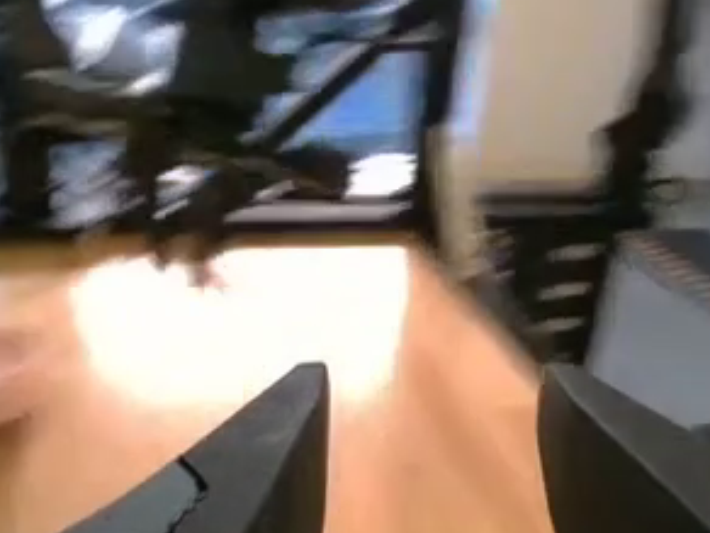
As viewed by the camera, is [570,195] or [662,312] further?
[662,312]

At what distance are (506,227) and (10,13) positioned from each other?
49.6cm

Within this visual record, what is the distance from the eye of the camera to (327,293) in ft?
2.13

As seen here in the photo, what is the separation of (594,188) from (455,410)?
440mm

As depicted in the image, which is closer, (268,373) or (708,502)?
(708,502)

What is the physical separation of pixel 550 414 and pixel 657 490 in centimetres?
2.8

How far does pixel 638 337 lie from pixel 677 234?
1151mm

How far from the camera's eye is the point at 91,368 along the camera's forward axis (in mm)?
511

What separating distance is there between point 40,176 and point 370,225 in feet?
1.00

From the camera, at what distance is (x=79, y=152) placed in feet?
2.52

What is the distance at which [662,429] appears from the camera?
83 mm

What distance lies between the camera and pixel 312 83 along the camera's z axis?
702 millimetres

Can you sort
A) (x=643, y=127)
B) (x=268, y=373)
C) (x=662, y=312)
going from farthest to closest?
1. (x=662, y=312)
2. (x=643, y=127)
3. (x=268, y=373)

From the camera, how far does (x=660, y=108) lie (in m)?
0.79

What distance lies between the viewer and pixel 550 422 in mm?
99

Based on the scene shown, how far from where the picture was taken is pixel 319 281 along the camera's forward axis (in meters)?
0.67

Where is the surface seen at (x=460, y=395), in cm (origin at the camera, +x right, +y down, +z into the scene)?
(7.2, 8.7, 53.1)

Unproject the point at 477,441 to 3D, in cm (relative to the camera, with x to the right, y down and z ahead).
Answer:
(7.6, 10.8, 48.3)

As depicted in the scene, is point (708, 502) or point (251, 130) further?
point (251, 130)

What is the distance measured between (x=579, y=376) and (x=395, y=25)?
639mm

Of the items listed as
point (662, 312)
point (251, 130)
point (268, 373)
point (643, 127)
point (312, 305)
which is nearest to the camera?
point (251, 130)

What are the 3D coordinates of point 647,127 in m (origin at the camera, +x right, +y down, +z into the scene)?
(0.302, -0.143, 0.803)

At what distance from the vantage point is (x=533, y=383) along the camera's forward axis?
21.82 inches
